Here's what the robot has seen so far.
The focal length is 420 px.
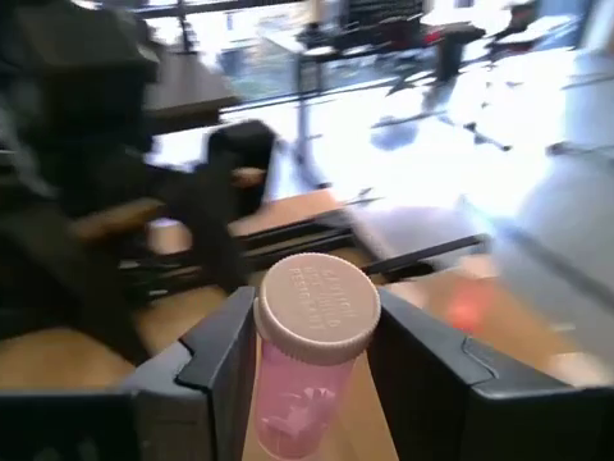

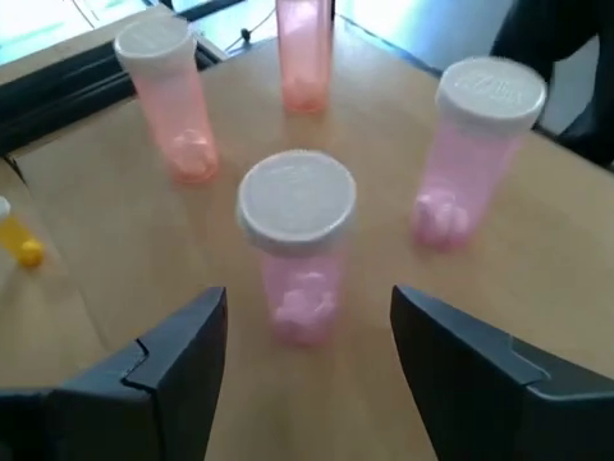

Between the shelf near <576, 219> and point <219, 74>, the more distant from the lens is point <219, 74>.
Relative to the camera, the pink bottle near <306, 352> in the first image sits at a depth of 8.5 centimeters.
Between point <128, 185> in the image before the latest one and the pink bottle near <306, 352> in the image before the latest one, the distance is 14.0 centimeters.
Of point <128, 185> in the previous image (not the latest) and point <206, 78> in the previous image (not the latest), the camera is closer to point <128, 185> in the previous image (not the latest).
